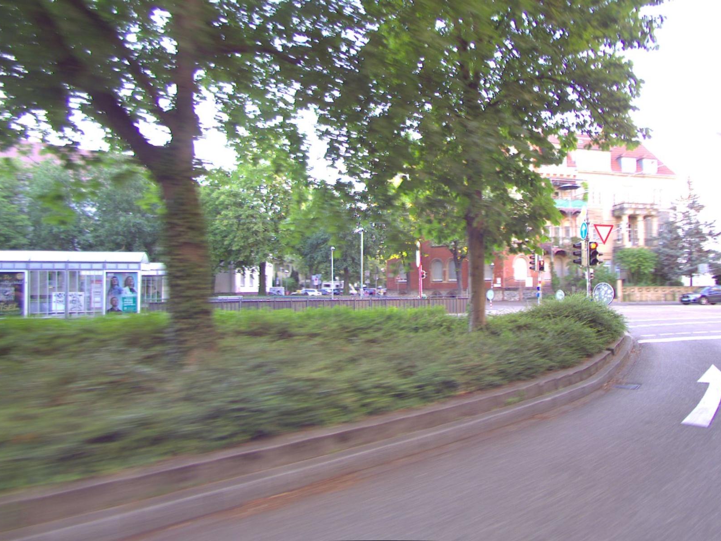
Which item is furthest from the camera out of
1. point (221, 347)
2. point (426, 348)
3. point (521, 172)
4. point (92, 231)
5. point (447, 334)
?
point (92, 231)

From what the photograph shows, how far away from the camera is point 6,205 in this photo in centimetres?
3767

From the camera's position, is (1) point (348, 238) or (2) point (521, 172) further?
(1) point (348, 238)

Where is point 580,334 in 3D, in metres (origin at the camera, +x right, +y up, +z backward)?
(4.33, -1.21, -8.48)

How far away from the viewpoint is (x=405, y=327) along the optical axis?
30.9ft

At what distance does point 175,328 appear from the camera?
19.4 ft

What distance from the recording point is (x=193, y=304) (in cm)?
596

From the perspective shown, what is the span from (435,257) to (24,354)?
157 ft

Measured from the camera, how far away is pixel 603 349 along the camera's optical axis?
8646 millimetres

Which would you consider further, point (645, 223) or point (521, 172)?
point (645, 223)

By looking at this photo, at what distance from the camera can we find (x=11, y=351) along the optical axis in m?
5.80

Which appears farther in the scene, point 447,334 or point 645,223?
point 645,223

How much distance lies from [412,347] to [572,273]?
44434 mm

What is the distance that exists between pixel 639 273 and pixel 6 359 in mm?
49924

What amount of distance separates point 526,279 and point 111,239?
124 feet

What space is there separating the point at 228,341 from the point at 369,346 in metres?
2.20

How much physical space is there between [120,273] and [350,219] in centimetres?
1451

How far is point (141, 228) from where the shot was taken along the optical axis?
42.9 metres

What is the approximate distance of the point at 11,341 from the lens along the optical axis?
6236 millimetres

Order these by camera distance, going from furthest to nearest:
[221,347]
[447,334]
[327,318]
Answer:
[447,334]
[327,318]
[221,347]

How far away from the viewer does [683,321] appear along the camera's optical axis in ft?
53.7

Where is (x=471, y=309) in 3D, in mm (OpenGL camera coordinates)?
(2439, -836, -9627)

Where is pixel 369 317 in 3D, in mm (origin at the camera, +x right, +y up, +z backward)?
(213, -981, -9673)
